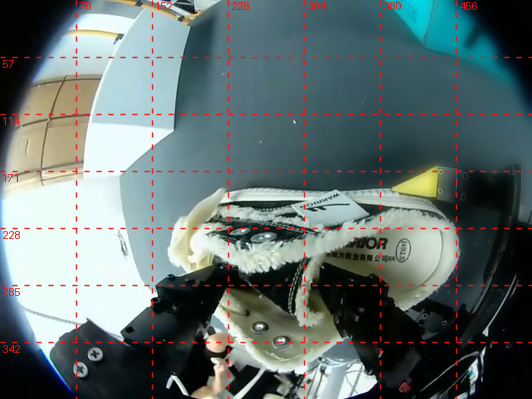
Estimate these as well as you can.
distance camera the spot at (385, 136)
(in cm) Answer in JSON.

{"value_cm": 11.4}

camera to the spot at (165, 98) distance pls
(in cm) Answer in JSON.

{"value_cm": 20.5}

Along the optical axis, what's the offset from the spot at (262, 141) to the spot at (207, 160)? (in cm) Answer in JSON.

{"value_cm": 3.7}

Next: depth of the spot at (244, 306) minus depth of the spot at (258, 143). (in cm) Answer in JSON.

{"value_cm": -6.1}

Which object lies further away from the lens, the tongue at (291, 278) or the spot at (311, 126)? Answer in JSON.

{"value": "spot at (311, 126)"}

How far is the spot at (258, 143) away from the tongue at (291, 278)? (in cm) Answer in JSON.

{"value_cm": 13.0}

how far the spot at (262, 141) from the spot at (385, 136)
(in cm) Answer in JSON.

{"value_cm": 11.5}

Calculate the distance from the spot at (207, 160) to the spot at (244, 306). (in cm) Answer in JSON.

{"value_cm": 17.0}

